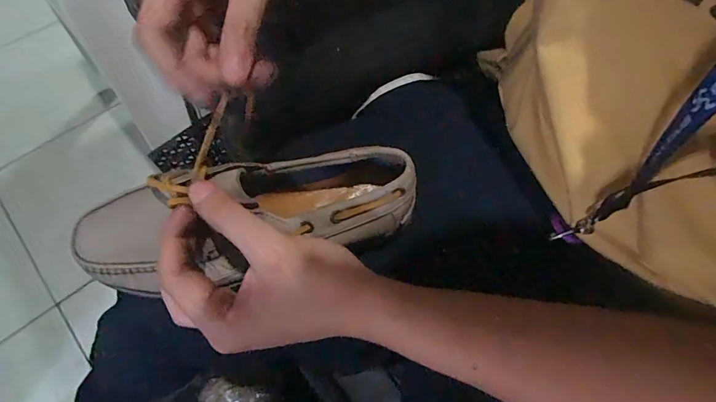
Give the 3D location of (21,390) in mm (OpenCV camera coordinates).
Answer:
(-599, 337, 689)

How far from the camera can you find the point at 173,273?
0.224 m

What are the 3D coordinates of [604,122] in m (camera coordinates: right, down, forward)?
(0.164, -0.053, 0.258)

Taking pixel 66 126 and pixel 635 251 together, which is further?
pixel 66 126

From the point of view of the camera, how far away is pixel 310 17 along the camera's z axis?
375 millimetres

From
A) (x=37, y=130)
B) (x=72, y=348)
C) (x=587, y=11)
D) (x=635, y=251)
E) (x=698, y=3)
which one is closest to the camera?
(x=698, y=3)

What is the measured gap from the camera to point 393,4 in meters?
0.401

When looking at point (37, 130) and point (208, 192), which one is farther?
point (37, 130)

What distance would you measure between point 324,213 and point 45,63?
1.192 metres

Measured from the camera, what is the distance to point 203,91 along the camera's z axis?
0.761ft

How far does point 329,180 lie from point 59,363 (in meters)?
0.729

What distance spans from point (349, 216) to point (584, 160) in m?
0.173

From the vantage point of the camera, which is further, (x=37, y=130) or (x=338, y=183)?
(x=37, y=130)

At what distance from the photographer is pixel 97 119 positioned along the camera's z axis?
3.164ft

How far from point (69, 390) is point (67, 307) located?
16.0cm

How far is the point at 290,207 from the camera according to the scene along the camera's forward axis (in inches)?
12.45

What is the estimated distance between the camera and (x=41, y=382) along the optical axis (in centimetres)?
69.6

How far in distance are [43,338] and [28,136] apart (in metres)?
0.480

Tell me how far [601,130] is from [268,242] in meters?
0.231

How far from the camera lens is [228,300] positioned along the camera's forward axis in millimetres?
230

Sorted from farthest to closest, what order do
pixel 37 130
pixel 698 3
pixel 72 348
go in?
pixel 37 130, pixel 72 348, pixel 698 3

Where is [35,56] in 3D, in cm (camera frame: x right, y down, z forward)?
(-86.9, -38.9, 104.4)

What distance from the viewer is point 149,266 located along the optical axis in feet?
0.919
